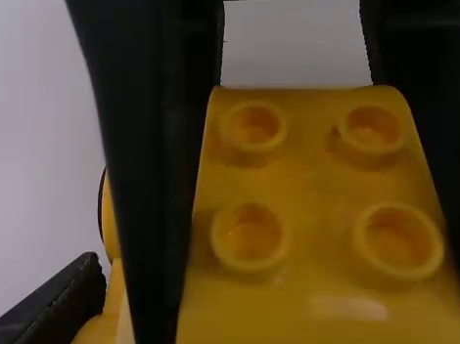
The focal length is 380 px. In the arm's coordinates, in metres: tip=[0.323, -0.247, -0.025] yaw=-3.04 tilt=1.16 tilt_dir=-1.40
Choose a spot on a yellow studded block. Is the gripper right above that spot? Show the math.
Yellow studded block: at (314, 289)
Spot straight below the gripper: (217, 275)
Offset right in the picture ~ 0.019 m
Offset up in the picture ~ -0.019 m
Picture right, in the arm's axes = (cos(yaw), sin(yaw)) = (cos(-3.04), sin(-3.04)) = (-0.995, -0.101)
Picture up, in the arm's axes = (-sin(yaw), cos(yaw)) = (0.101, -0.995)
Move = offset right * picture right + offset up * picture up = 0.019 * (-0.995, -0.101) + (-0.019) * (0.101, -0.995) = (-0.021, 0.017) m
Target = tip + move = (0.323, -0.247) + (-0.021, 0.017) = (0.302, -0.230) m
Length of the move = sqrt((-0.021)**2 + 0.017**2) = 0.027 m
Lined up (within 0.02 m)? 0.027 >= 0.02, so no
